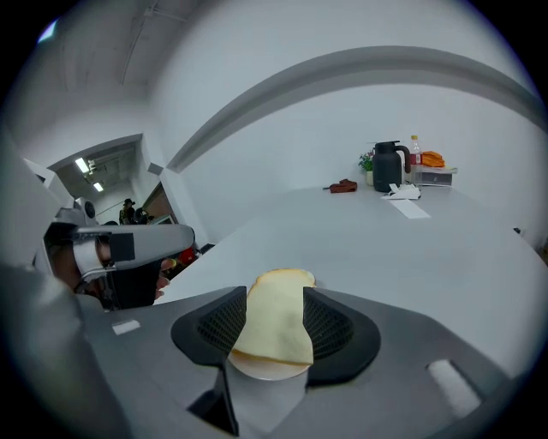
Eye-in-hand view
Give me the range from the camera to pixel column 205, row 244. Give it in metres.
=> 1.949 m
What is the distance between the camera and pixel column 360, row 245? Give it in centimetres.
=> 24.7 cm
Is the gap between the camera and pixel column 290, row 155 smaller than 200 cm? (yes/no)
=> Yes
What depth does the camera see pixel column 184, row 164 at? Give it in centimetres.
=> 141.5 cm
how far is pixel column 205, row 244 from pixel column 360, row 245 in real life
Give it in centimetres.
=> 216.8 cm
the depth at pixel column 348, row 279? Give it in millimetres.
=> 187 mm
